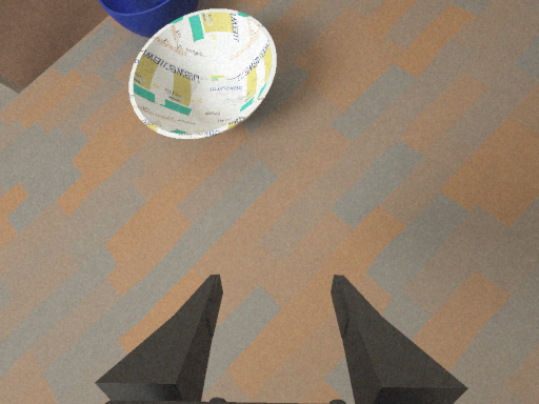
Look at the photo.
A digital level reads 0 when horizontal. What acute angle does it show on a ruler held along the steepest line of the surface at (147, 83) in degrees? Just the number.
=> 53
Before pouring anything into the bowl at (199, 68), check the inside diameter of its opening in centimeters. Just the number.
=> 15.1
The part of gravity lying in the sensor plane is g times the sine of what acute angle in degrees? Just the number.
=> 16
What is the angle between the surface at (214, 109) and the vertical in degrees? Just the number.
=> 90
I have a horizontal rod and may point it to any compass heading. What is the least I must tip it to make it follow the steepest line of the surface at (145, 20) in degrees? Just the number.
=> 84
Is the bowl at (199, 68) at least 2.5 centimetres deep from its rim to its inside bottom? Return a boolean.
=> true
